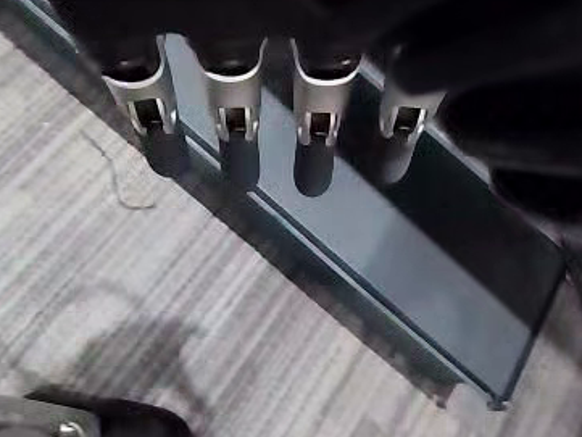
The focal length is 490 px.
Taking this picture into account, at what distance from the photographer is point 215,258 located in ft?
1.995

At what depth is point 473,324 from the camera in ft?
1.745

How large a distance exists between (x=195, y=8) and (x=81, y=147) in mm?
567

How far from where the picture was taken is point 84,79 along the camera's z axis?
622 millimetres

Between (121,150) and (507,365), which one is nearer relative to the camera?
(507,365)

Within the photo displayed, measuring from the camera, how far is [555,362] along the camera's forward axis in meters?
0.729

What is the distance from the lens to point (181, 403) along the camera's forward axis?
0.545 m

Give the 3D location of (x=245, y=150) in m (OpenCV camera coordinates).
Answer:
(-0.014, -0.021, 0.161)

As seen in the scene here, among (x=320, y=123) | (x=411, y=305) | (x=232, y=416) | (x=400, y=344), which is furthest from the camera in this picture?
(x=400, y=344)

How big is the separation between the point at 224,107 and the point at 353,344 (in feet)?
1.767

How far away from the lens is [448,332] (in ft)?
1.698

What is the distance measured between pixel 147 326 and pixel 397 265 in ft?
0.964

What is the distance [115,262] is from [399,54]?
0.544 meters

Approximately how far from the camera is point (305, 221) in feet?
1.646

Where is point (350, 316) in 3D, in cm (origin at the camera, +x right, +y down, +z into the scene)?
(8.0, 13.2, 64.3)

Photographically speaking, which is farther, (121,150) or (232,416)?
(121,150)

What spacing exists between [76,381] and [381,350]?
1.244 ft

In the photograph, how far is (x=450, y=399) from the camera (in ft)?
2.144

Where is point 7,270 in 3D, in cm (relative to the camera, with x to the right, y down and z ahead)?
(-30.8, 5.7, 53.3)

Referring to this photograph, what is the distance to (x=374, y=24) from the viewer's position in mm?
73

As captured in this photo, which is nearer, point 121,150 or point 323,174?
point 323,174

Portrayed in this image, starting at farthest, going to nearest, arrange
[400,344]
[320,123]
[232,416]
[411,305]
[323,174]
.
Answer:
1. [400,344]
2. [232,416]
3. [411,305]
4. [323,174]
5. [320,123]

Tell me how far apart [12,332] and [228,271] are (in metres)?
0.246
